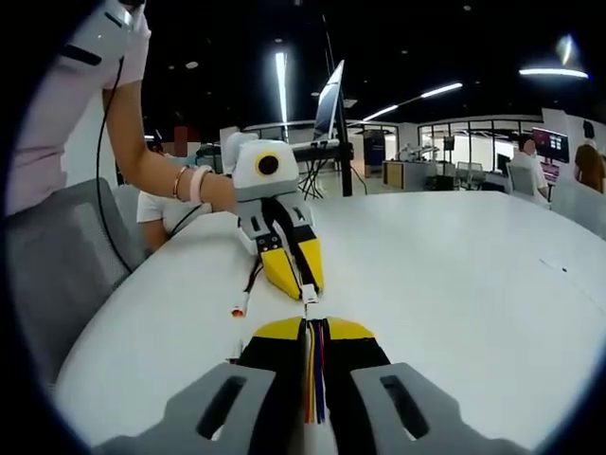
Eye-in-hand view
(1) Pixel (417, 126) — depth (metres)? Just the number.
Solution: 5.03
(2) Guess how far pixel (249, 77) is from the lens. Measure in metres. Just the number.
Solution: 2.75
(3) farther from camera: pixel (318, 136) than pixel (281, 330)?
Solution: Yes
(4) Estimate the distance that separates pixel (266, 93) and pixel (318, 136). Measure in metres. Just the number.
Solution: 4.20
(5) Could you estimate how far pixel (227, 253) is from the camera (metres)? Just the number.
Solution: 0.26
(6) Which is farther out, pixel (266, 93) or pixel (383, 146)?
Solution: pixel (383, 146)
